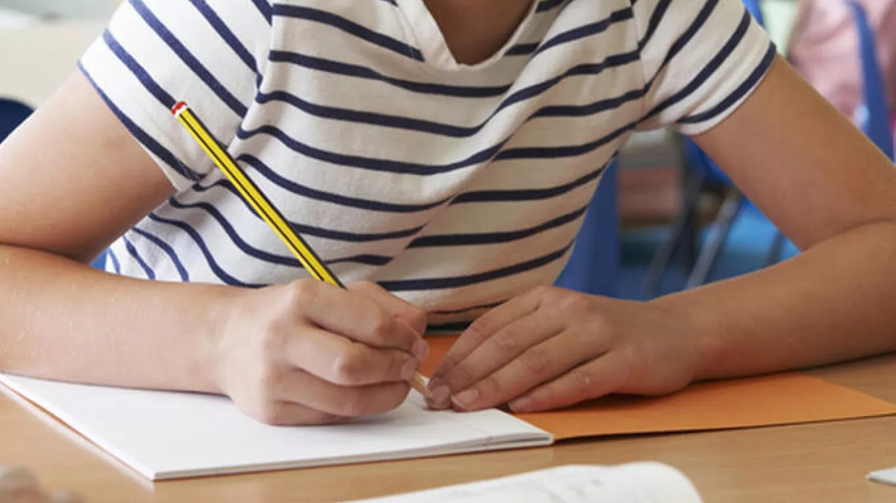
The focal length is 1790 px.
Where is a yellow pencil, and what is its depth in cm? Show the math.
Location: (265, 205)
Opposite edges: (174, 107), (429, 397)
Apparent span = √((429 − 174)² + (397 − 107)²) = 386 px
True span ≈ 17.5 cm
Distance from the camera = focal length × true span / apparent span = 1790 × 17.5 / 386 = 81.2 cm
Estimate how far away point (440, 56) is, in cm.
96.7
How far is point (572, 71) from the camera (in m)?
1.03
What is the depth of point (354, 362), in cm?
76.8
